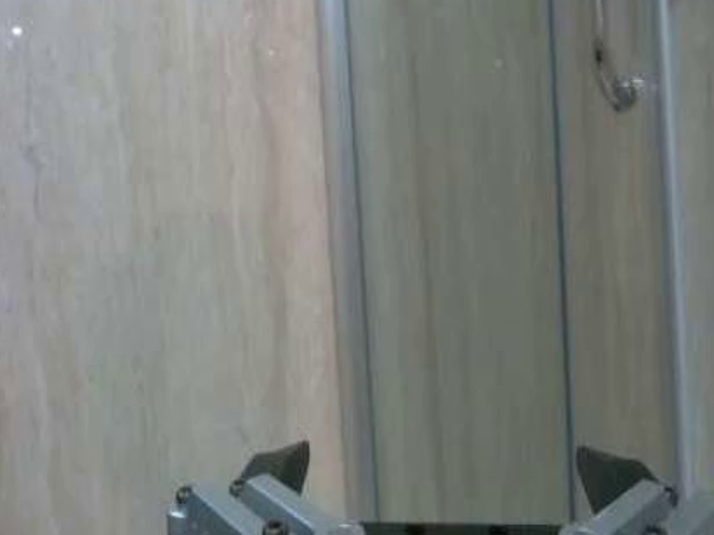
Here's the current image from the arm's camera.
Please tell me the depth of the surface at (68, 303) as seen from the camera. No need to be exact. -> Approx. 66 cm
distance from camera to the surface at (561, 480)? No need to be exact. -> Approx. 51 cm
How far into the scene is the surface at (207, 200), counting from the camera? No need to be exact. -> Approx. 73 cm
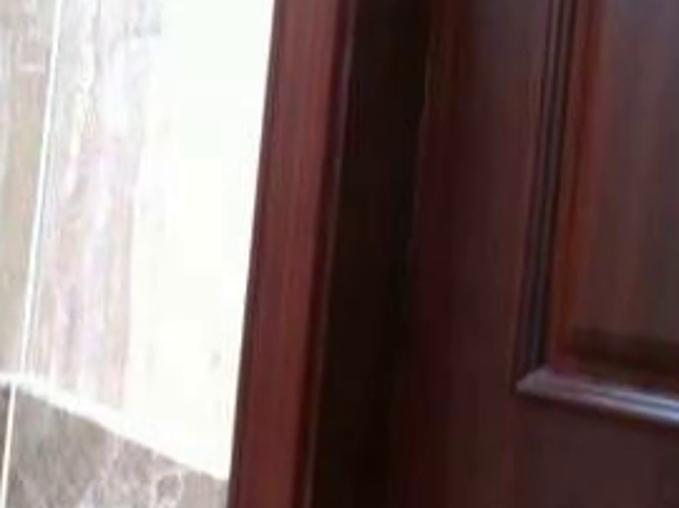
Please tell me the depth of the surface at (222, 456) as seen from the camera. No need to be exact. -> Approx. 71 cm
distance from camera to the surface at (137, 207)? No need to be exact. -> Approx. 84 cm
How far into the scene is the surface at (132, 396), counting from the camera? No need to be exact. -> Approx. 81 cm
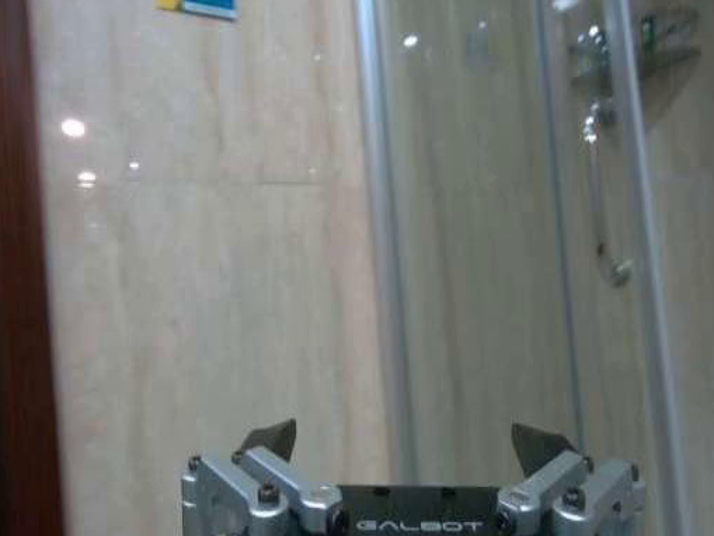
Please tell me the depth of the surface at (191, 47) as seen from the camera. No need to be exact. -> Approx. 73 cm
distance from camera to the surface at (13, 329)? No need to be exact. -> Approx. 60 cm
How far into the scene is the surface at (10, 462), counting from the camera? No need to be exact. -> Approx. 59 cm
